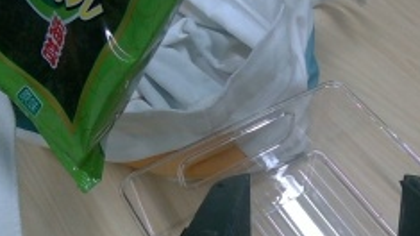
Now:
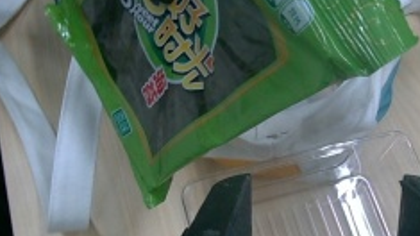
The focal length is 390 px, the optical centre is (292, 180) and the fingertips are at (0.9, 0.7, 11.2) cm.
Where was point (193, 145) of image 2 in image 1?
[109, 77]
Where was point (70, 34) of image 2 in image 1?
out of view
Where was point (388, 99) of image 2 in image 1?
[315, 69]
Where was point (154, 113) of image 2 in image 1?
[61, 71]
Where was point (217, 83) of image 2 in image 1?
out of view
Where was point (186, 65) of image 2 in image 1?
out of view
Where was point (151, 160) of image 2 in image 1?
[70, 125]
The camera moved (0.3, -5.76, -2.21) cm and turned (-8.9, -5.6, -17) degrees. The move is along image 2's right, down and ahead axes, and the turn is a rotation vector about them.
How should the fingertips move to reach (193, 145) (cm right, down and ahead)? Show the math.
In image 1: (109, 77)
Lens distortion: small
Without the rotation = (109, 77) rotated by (8.9, 5.6, 17) degrees = (191, -31)
Disparity in y = -31 − 145 = -176 px
Pixels from centre = -31 − 180 = -211 px
Depth = (focal length × move down − pixels from centre × move ahead) ÷ disparity = (390 × (-5.76) − (-211) × (-2.21)) ÷ (-176) = (-2246.4 − 466.31) ÷ (-176) = -2712.71 ÷ (-176) = 15.4 cm
Right of the camera = (x − centre x) × depth ÷ focal length = (193 − 292) × 15.4 ÷ 390 = -3.9 cm
Down from the camera = (y − centre y) × depth ÷ focal length = (145 − 180) × 15.4 ÷ 390 = -1.4 cm
From the fingertips = (right, down, depth) − fingertips = (-3.9, -1.4, 15.4) − (0.9, 0.7, 11.2) = (-4.8, -2.1, 4.2) cm
Between the fingers? no
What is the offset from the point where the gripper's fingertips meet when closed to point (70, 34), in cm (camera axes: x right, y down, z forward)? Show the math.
In image 1: out of view, so can't triangulate
Depth ≈ 19.1 cm
Right of the camera = (x − centre x) × depth ÷ focal length = (70 − 292) × 19.1 ÷ 390 = -10.9 cm
Down from the camera = (y − centre y) × depth ÷ focal length = (34 − 180) × 19.1 ÷ 390 = -7.2 cm
From the fingertips = (right, down, depth) − fingertips = (-10.9, -7.2, 19.1) − (0.9, 0.7, 11.2) = (-11.8, -7.9, 7.9) cm
Between the fingers? no
